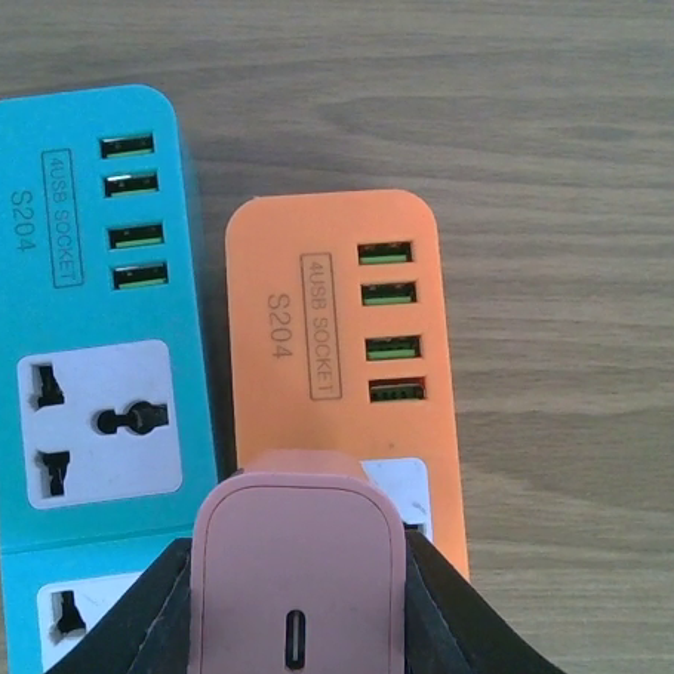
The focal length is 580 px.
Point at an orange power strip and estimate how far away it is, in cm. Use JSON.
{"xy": [339, 325], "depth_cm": 12.9}
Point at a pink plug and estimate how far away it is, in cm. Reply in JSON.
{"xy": [292, 622], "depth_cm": 7.7}
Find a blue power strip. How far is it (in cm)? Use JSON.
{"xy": [92, 356], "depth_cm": 12.8}
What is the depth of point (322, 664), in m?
0.08
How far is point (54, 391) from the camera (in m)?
0.13
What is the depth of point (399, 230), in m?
0.13
